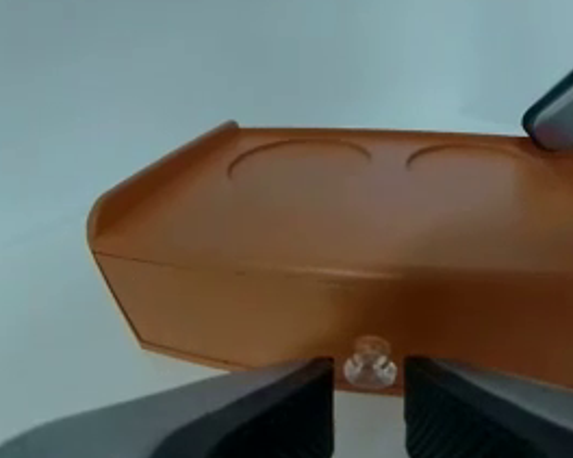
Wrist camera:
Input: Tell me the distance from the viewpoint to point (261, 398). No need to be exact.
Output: approx. 8 centimeters
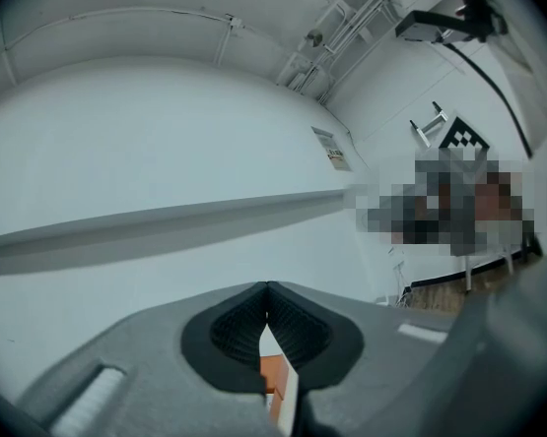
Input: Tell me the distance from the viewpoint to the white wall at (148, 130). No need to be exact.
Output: approx. 51 centimeters
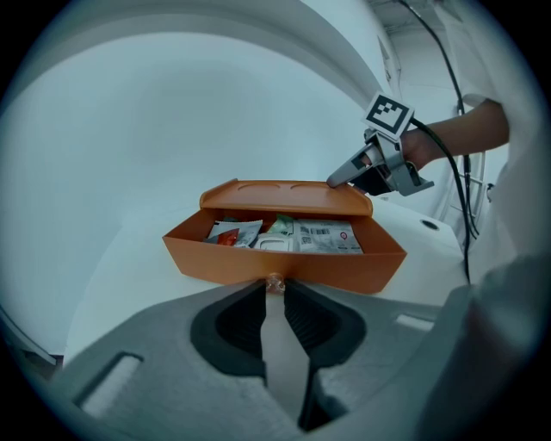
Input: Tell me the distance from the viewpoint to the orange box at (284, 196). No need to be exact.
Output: approx. 18 centimeters
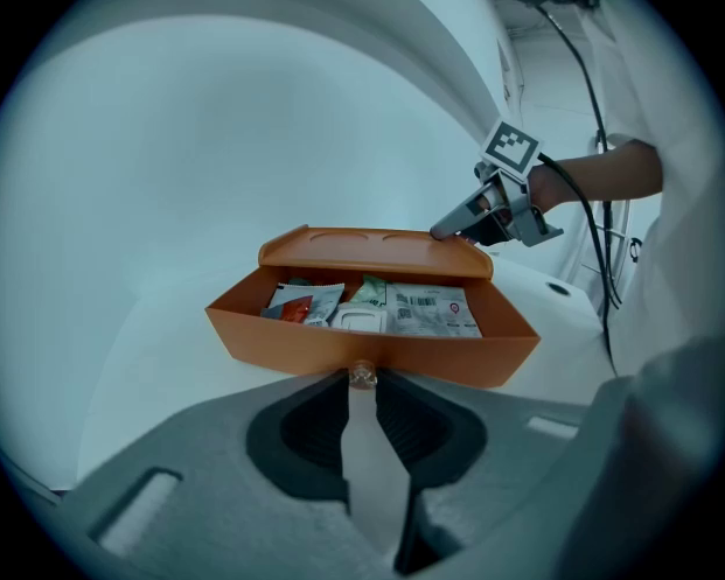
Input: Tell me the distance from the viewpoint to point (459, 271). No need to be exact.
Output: approx. 15 centimeters
